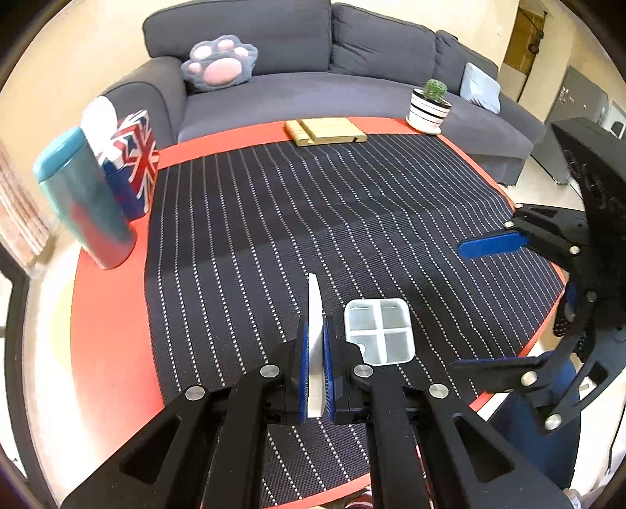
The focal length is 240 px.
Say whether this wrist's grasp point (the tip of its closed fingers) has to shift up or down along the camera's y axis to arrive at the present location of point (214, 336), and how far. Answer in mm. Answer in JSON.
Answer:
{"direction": "down", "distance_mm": 25}

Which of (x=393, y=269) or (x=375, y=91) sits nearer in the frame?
(x=393, y=269)

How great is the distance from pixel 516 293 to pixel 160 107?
2.424 ft

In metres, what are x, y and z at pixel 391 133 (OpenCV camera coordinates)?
(0.156, -0.269, 0.423)

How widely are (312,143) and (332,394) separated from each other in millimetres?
368

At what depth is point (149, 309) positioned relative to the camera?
0.613 feet

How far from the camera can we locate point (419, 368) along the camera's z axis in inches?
7.24

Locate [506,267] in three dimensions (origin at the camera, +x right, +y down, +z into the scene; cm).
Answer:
(26.9, 0.3, 26.1)

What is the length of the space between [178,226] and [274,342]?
0.173 metres

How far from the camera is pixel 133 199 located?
0.222 meters

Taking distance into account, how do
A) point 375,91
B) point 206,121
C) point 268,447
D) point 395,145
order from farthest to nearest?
point 375,91, point 206,121, point 395,145, point 268,447

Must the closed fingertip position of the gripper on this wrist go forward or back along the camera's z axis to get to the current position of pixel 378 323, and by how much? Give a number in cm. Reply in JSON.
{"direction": "forward", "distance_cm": 6.1}

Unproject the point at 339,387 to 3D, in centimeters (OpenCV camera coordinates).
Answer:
(0.8, 4.1, 7.3)

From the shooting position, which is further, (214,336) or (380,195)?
(380,195)

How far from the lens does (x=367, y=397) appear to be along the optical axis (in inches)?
2.72

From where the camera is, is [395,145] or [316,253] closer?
[316,253]

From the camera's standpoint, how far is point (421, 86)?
3.169 ft

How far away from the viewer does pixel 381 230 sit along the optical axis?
0.260 metres

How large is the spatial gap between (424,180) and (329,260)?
230mm

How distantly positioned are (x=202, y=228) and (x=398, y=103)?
79.0 centimetres

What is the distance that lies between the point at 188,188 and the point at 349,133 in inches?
10.75

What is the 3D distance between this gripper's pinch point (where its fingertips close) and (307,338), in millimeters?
30

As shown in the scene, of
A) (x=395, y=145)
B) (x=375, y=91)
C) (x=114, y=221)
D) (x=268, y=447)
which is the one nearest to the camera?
(x=268, y=447)

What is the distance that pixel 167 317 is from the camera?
0.187 meters

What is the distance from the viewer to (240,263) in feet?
0.726

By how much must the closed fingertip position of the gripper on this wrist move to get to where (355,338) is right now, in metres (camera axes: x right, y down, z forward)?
(0.032, 0.023, 0.053)

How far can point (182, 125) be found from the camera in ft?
1.545
